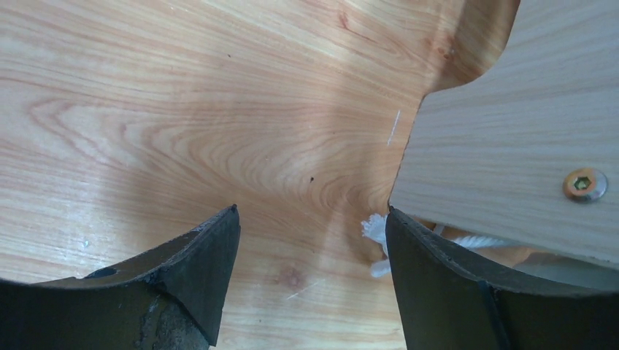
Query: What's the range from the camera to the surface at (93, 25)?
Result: 13 cm
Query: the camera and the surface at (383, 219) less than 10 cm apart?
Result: No
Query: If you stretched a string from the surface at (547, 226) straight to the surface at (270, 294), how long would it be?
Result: 13 cm
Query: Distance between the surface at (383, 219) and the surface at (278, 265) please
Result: 7 cm
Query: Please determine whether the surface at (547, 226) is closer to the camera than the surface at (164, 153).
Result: Yes
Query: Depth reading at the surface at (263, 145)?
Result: 16 cm
